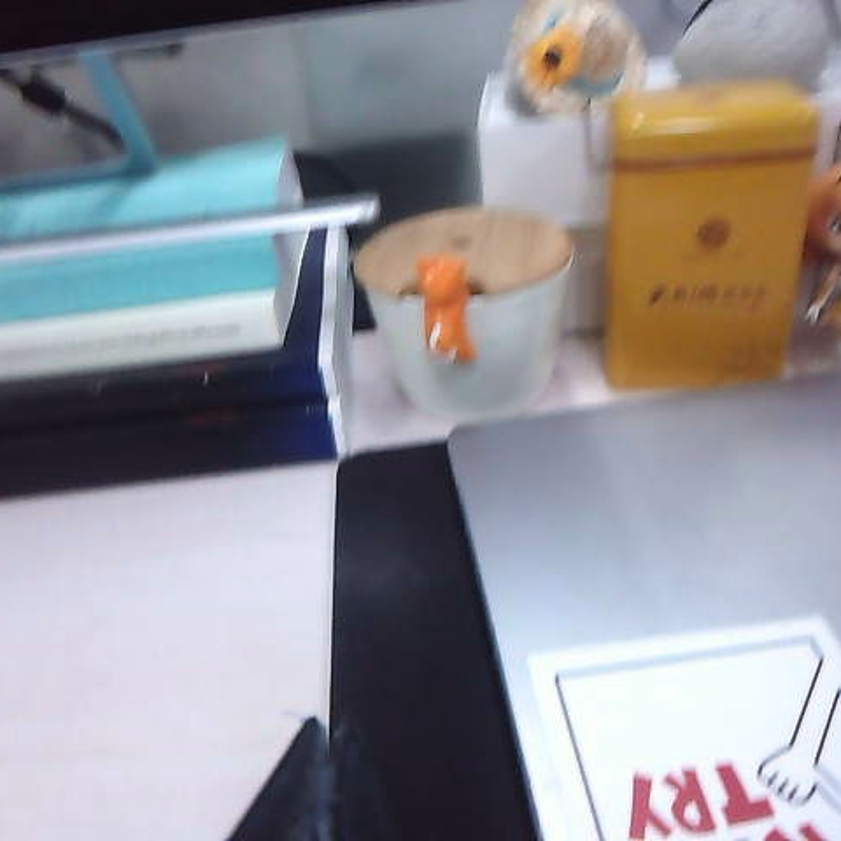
Suppose a fan blew on the grey laptop @ (757, 503) from the side that faces away from the centre of the picture. Which way would it get pushed, right or left?
Left.
Which side of the grey laptop @ (757, 503) do I nudge, left or right, so it ends up closer to the middle of the image?
Right.
